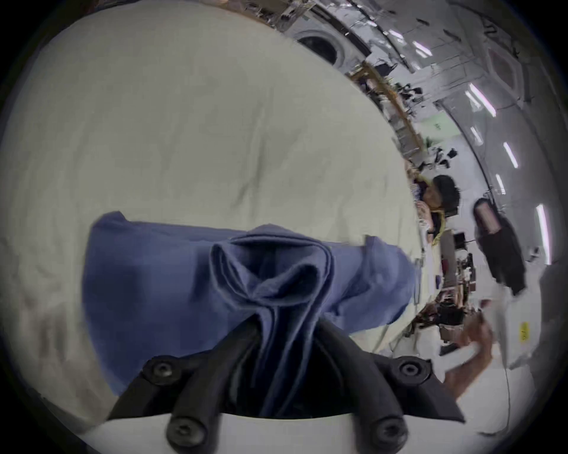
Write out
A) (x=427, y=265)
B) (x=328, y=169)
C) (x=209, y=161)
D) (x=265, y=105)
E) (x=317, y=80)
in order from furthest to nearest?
1. (x=427, y=265)
2. (x=317, y=80)
3. (x=328, y=169)
4. (x=265, y=105)
5. (x=209, y=161)

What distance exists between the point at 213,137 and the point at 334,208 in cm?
18.6

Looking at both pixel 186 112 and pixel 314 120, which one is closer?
pixel 186 112

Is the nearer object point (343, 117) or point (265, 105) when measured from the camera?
point (265, 105)

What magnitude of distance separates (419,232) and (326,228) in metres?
0.627

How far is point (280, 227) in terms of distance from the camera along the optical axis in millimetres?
176

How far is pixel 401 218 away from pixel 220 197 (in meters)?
0.527

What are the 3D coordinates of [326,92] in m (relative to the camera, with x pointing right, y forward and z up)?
(0.116, 0.361, 0.376)

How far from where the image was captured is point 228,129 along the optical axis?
0.163 m

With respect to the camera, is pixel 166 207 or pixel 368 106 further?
pixel 368 106

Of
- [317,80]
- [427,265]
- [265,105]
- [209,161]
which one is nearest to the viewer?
[209,161]

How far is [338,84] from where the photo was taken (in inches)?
19.06

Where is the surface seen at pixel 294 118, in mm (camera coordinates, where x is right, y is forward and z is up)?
(17, 237, 176)

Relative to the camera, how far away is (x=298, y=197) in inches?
7.96

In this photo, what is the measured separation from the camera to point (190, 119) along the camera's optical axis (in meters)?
0.137

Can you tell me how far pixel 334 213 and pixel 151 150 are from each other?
238 millimetres

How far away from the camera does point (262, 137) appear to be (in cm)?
19.0

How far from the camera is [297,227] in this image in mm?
191

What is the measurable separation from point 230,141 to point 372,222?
0.971ft

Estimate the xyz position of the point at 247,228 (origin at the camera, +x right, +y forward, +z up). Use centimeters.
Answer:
(-3.5, 15.5, -0.1)

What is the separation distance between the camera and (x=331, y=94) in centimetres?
38.0

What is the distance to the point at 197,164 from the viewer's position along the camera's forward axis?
5.37 inches

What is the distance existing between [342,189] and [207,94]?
24.7cm
